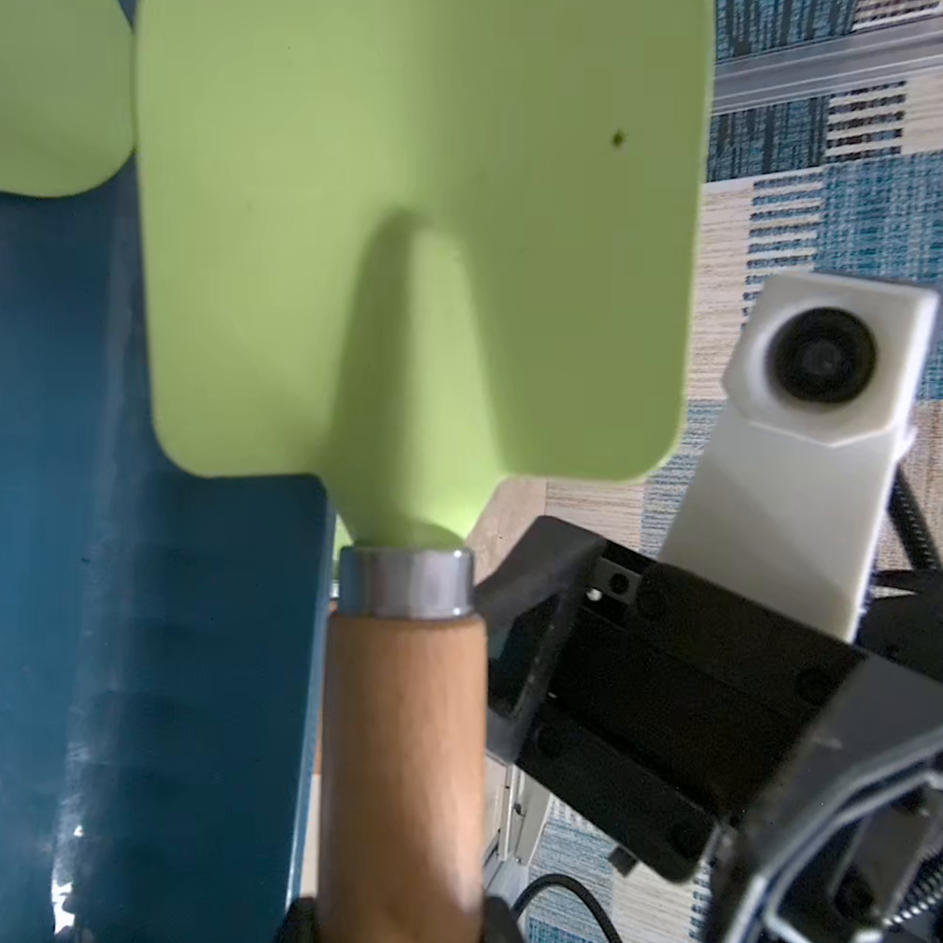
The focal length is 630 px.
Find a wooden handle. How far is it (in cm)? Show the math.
Position in the image: (400, 874)
Endpoints: (319, 855), (480, 858)
Span in pixels = √((480 - 319)² + (858 - 855)²) = 161 px
Actual span ≈ 2.0 cm
Depth = focal length × actual span / span in pixels = 630 × 2.0 / 161 = 7.8 cm
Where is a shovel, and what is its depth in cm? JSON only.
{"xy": [418, 170], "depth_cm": 7.8}
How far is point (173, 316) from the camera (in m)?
0.082
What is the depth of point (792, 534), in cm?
15.9
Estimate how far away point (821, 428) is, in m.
0.152
